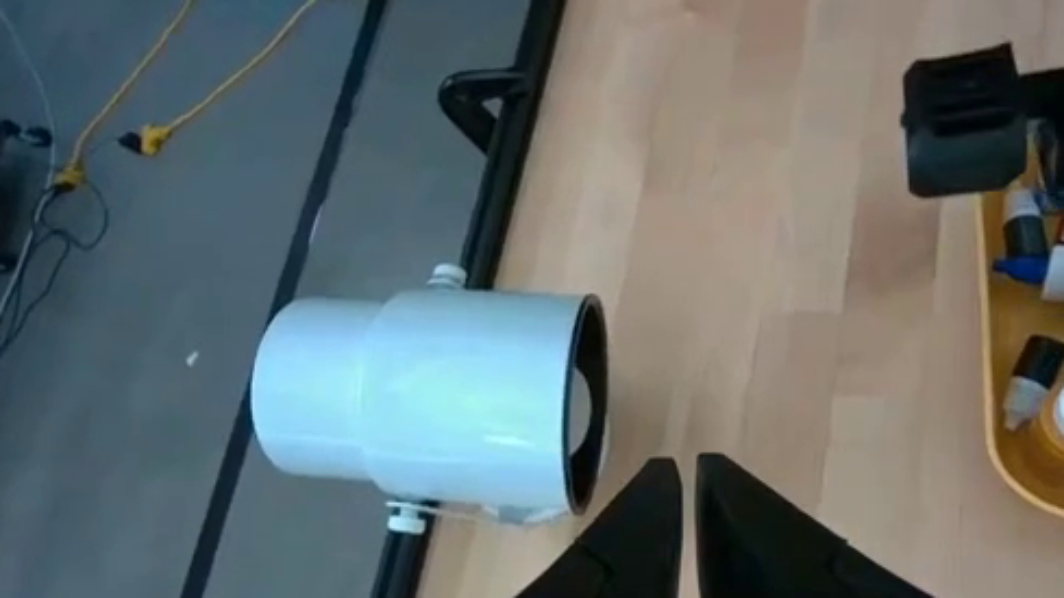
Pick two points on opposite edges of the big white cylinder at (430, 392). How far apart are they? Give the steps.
True size ≈ 12.1 cm
Edges: (410, 502), (454, 269)
Size in the image = √((454 - 410)² + (502 - 269)²) = 237 px
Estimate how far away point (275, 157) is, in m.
1.975
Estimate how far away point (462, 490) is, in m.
0.318
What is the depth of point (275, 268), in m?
1.832
